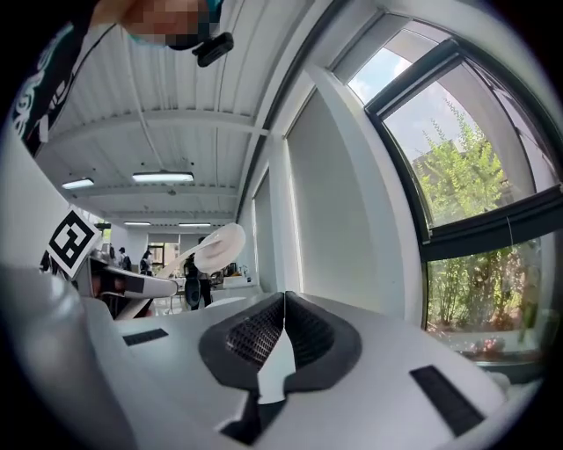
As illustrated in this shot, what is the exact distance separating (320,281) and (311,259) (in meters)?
0.192

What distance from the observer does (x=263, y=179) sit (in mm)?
2499

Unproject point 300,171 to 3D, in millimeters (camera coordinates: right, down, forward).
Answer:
(171, -547, 1249)

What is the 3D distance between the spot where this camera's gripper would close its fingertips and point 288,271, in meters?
1.119

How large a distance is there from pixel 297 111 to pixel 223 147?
1.444 metres

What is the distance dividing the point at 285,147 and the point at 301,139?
1.154 feet

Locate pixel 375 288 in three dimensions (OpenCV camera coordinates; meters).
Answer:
(0.471, 0.313, 0.570)

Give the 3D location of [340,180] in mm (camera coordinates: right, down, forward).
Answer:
(373, -303, 797)

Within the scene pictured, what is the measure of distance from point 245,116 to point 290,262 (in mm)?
2048

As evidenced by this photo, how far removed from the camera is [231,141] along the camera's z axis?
6.311ft

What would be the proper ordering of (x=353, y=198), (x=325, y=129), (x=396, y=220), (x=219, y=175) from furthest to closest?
(x=219, y=175) > (x=325, y=129) > (x=353, y=198) > (x=396, y=220)

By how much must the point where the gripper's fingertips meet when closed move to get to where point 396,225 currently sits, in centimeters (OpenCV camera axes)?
(39.7, -6.0, 27.5)

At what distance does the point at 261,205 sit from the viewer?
2.610m

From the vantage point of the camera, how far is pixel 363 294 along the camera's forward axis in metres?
0.628

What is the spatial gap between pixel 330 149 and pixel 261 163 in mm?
1463

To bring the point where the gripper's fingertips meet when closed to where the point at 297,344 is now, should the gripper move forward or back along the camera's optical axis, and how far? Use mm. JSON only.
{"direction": "back", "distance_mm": 26}

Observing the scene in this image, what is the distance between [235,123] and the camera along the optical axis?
57.92 inches

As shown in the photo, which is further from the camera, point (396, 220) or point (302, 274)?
point (302, 274)

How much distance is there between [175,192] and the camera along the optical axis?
255.4 cm

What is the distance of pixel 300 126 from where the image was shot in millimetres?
1236

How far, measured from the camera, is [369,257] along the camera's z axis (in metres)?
0.615

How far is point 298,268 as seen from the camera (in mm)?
1213

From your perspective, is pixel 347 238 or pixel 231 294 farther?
pixel 231 294

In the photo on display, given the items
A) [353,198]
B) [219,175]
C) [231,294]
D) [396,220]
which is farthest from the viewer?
[219,175]

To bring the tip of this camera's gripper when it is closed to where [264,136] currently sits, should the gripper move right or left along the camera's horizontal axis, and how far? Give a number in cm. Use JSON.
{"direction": "left", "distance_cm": 27.7}

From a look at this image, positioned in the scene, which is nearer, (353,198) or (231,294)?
(353,198)

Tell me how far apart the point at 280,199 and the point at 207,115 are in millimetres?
1590
